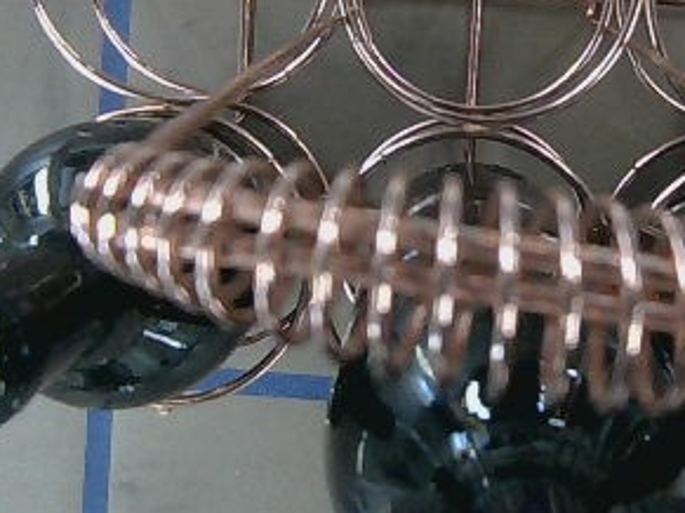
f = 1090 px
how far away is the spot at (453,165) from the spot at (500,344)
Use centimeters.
around 24 cm
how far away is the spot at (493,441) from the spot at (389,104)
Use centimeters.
around 26 cm
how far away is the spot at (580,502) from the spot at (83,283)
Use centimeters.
around 11 cm
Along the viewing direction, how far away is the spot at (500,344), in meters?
around 0.17 m
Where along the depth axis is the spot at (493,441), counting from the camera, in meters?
around 0.17 m
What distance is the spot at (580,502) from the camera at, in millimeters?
around 157 mm
